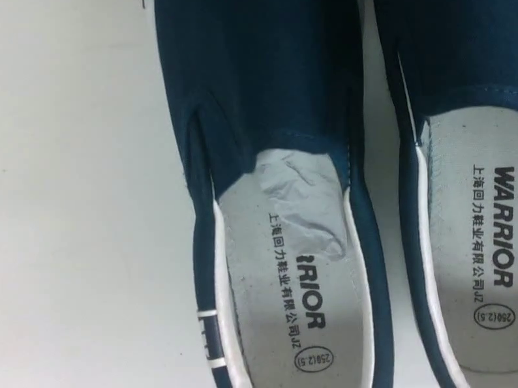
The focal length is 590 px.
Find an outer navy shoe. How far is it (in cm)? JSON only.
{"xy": [259, 33], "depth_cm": 20.7}
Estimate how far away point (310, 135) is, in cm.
19.3
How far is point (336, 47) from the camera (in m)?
0.218
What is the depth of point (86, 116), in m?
0.285
